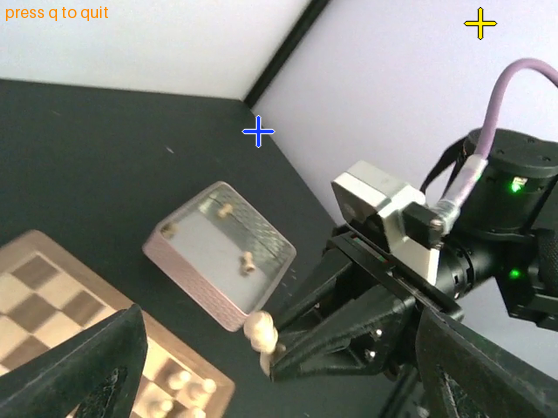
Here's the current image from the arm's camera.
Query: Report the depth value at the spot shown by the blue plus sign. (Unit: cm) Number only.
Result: 83.4
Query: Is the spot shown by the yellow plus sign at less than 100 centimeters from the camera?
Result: Yes
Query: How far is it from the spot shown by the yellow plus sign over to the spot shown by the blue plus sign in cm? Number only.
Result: 49.2
